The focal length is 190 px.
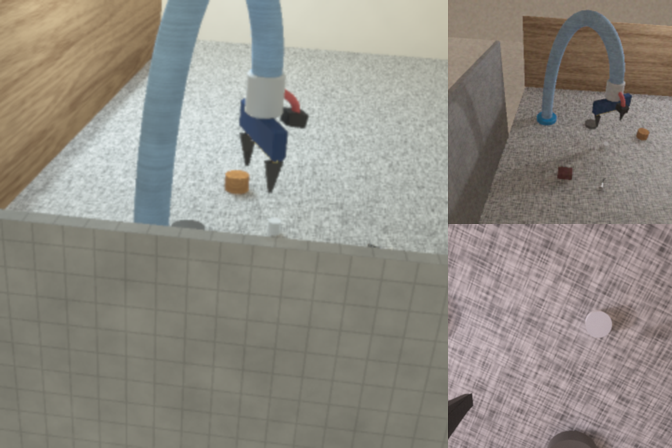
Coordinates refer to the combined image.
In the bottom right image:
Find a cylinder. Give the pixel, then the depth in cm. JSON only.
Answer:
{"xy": [598, 324], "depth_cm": 15.8}

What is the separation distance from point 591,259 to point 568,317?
2.22 inches

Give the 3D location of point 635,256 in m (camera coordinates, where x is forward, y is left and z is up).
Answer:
(0.166, -0.067, 0.071)

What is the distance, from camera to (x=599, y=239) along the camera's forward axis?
0.548ft

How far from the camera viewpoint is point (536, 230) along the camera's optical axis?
0.173m

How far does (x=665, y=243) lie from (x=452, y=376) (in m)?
0.243

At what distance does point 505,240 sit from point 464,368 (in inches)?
5.25

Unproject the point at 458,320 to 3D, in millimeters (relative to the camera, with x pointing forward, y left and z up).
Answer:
(197, 100, 15)

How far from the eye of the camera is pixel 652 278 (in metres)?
0.167

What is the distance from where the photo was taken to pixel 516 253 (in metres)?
0.178

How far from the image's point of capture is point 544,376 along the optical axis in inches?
7.75

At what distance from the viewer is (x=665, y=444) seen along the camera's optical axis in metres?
0.194

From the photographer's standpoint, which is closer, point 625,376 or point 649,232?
point 649,232

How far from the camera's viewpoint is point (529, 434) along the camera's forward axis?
0.692 feet

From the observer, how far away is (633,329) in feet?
0.582

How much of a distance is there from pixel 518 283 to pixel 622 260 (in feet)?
0.320
